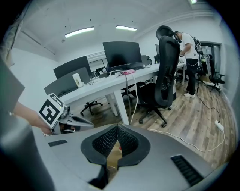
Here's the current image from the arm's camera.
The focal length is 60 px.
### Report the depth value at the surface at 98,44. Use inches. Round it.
I'd say 96 in.

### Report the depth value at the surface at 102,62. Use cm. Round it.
The camera is 322 cm from the surface at 102,62.

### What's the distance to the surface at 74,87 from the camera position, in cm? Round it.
Depth: 71 cm.

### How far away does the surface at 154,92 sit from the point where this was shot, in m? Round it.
About 0.50 m.

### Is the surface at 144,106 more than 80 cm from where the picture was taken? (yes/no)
Yes.

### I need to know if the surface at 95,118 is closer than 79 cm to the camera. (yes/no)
No.

